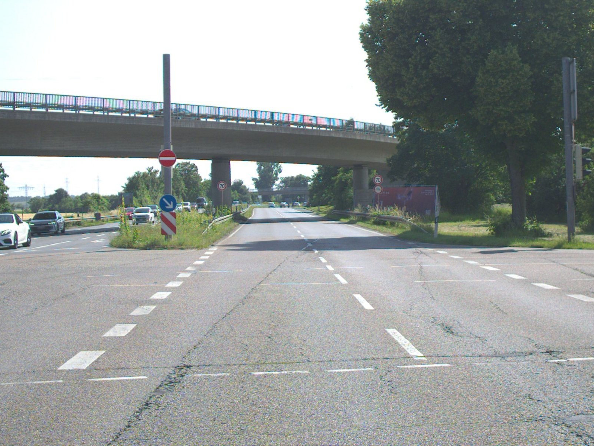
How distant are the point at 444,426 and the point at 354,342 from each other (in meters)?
5.16

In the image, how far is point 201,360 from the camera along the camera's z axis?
484 inches

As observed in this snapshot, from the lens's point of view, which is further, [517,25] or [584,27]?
[584,27]

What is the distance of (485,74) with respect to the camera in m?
51.2

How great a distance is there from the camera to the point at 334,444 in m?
8.00

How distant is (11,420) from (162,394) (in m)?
1.52

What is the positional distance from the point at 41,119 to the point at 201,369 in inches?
2473

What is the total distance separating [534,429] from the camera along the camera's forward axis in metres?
8.63

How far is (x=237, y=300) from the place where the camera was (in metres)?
20.2

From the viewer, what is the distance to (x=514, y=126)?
49954mm

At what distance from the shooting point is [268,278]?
25.7m

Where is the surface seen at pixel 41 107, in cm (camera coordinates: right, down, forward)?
(-1455, -653, 7242)

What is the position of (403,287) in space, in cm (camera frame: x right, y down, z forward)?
(191, 115, 2279)

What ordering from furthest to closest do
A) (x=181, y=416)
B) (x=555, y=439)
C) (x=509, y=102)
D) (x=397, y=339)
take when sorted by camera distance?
1. (x=509, y=102)
2. (x=397, y=339)
3. (x=181, y=416)
4. (x=555, y=439)

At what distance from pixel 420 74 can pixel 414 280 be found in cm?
2766

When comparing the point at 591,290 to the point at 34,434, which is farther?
the point at 591,290

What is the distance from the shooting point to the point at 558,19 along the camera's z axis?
5105 centimetres

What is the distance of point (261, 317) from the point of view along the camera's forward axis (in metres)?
17.0

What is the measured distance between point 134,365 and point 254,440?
388cm

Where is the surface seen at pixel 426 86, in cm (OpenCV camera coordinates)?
(528, -552, 5175)

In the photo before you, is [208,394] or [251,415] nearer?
[251,415]

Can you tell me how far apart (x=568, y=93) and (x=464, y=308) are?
3301 centimetres

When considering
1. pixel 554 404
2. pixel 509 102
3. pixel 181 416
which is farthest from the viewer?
pixel 509 102
